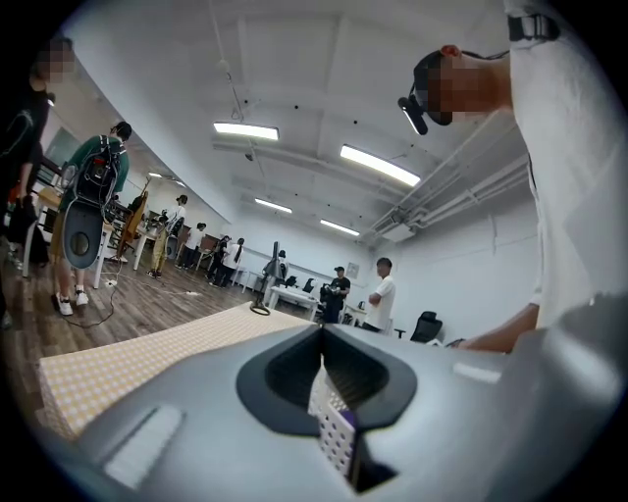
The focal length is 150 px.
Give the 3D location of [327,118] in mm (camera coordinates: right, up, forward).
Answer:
(172, 2278, 2037)

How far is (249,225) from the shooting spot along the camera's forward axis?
5.36m

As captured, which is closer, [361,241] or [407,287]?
[407,287]

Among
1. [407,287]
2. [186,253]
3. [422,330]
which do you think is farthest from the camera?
[186,253]

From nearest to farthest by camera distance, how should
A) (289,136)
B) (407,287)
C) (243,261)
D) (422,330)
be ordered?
(422,330), (289,136), (407,287), (243,261)

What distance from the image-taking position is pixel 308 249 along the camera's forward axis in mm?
5342

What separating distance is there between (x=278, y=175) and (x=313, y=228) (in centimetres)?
230.6

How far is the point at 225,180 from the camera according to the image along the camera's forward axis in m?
4.04

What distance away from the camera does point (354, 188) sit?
134.96 inches

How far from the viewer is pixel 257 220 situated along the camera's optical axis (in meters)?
5.41

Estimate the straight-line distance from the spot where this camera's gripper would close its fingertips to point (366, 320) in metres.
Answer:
1.88

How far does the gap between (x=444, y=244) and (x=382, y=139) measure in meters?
2.34

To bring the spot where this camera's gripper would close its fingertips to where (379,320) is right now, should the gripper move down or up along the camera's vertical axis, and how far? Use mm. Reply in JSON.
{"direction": "down", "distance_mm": 769}

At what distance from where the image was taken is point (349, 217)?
470.7cm

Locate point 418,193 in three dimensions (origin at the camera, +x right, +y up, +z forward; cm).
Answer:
(221.9, 125.1, 276.3)

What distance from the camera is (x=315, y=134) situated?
95.82 inches

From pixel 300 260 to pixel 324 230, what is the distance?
1.40 metres

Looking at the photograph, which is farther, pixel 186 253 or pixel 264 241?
pixel 264 241

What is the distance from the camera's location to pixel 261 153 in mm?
3015

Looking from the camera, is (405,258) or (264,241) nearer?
(405,258)

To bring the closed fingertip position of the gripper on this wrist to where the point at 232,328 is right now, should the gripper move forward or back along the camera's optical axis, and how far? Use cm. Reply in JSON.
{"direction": "forward", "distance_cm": 46.9}

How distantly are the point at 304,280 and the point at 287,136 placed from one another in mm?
4295

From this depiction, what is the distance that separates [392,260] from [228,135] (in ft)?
18.37

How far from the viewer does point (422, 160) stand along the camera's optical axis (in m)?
2.13

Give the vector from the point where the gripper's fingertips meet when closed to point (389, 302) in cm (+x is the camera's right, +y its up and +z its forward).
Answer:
(84.9, -56.9, 150.5)

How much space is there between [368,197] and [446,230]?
1.99 meters

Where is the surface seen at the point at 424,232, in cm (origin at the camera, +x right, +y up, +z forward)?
(260.8, 43.1, 313.8)
